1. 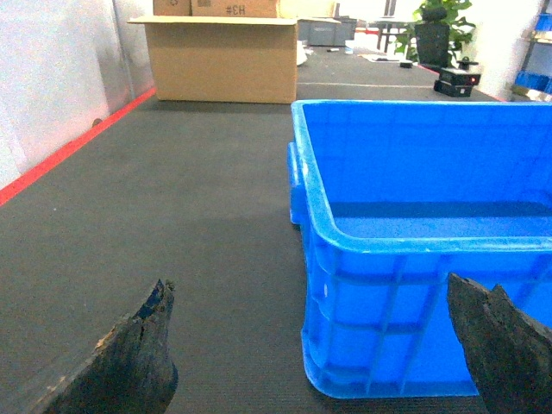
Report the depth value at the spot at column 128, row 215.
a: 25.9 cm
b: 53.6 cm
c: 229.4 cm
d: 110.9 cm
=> b: 53.6 cm
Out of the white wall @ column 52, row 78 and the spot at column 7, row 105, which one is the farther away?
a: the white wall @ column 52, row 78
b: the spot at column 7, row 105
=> a: the white wall @ column 52, row 78
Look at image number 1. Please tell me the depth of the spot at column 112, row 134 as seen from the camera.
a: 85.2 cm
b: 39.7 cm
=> a: 85.2 cm
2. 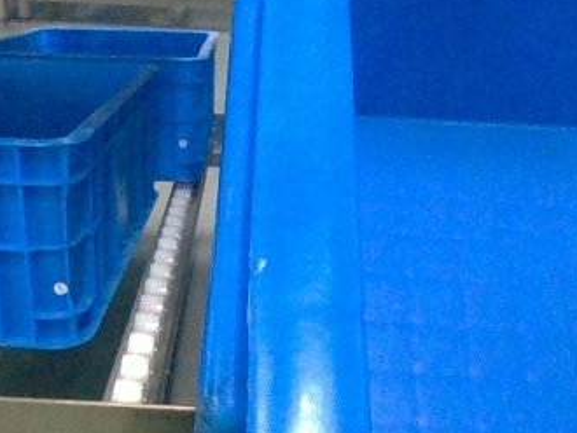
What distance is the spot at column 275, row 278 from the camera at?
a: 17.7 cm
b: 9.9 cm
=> b: 9.9 cm
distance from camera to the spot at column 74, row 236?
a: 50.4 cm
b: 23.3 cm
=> a: 50.4 cm
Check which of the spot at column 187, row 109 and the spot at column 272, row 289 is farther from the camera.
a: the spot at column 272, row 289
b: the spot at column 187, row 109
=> b: the spot at column 187, row 109
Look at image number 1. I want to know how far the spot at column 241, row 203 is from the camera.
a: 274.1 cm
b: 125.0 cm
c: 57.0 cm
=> c: 57.0 cm
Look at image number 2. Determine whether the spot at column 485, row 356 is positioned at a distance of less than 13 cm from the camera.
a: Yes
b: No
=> b: No
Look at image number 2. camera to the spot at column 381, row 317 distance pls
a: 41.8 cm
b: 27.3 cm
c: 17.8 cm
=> b: 27.3 cm
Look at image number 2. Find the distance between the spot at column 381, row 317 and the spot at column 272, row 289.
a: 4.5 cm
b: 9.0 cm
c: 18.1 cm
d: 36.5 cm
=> c: 18.1 cm
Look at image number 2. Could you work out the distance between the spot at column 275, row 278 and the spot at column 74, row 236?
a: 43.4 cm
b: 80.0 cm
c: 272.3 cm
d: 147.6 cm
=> a: 43.4 cm
